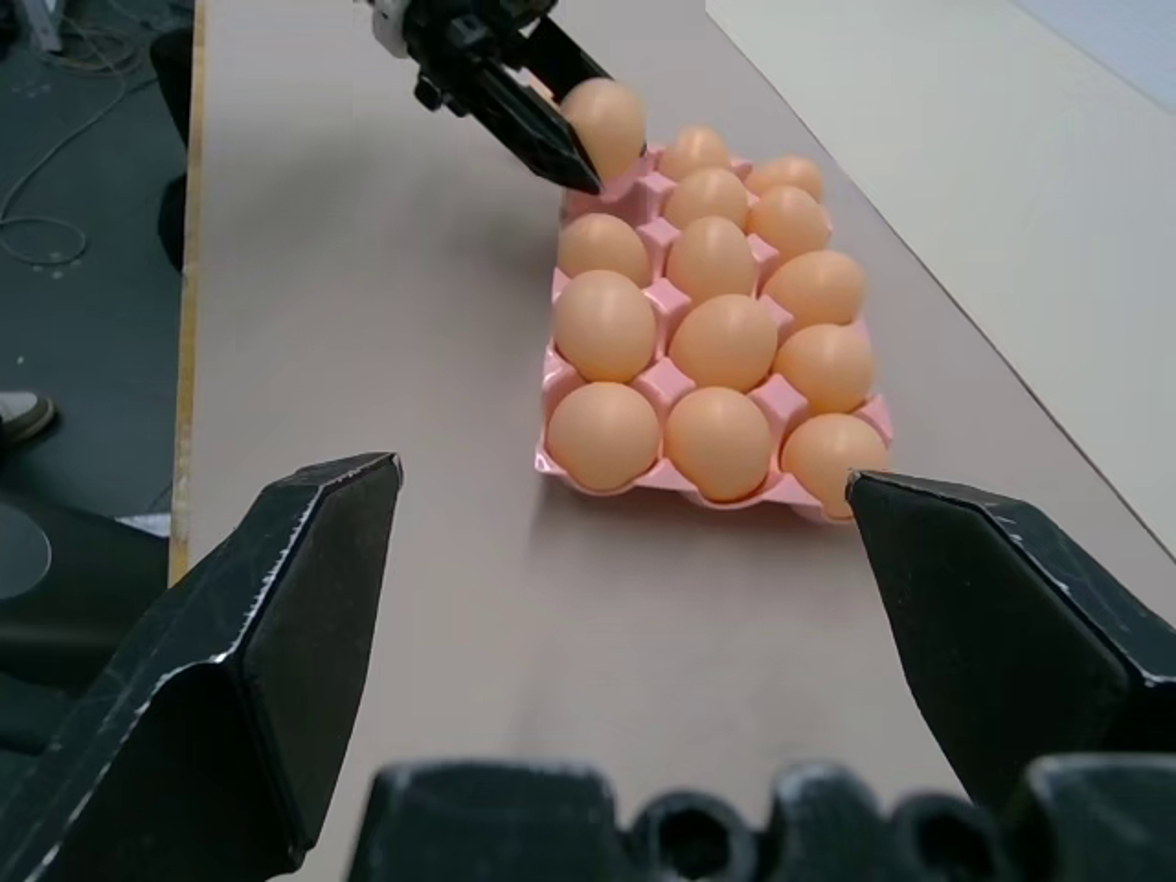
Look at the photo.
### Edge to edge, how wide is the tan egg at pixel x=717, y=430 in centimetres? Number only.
4.1

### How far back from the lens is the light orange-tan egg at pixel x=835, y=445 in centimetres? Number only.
25.9

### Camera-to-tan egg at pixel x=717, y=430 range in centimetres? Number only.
25.3

